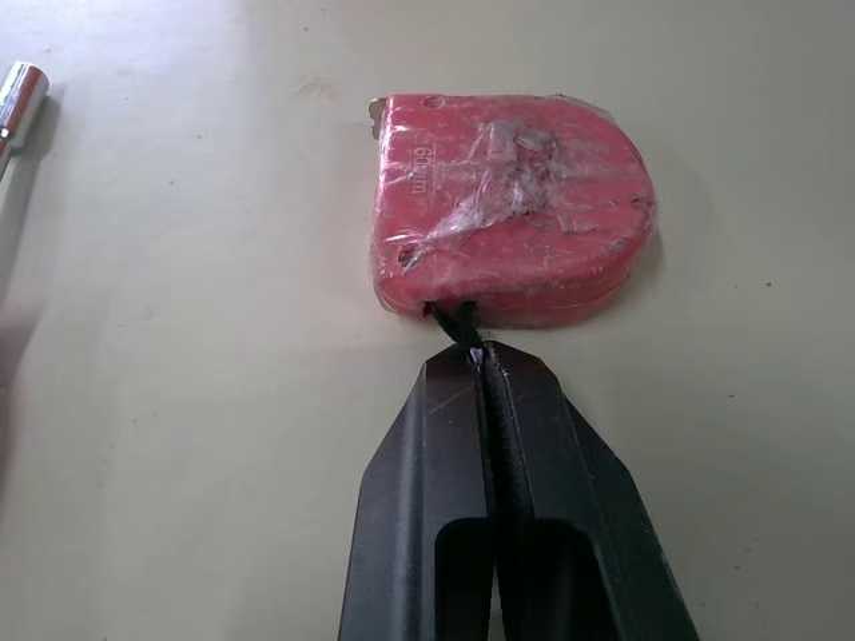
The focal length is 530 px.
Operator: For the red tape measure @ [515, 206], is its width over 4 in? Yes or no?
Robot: No
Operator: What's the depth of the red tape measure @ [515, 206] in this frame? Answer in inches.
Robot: The red tape measure @ [515, 206] has a depth from the camera of 3.9 in.
